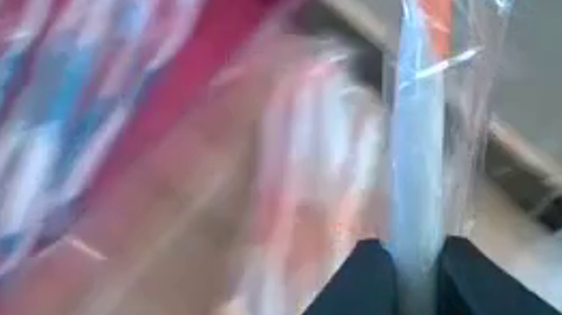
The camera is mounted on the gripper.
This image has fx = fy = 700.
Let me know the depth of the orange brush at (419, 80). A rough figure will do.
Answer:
11 cm
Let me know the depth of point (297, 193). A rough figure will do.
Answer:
37 cm
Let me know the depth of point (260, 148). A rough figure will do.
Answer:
41 cm
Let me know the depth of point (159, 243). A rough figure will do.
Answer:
39 cm
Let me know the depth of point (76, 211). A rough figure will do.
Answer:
37 cm
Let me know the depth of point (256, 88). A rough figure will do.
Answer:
42 cm
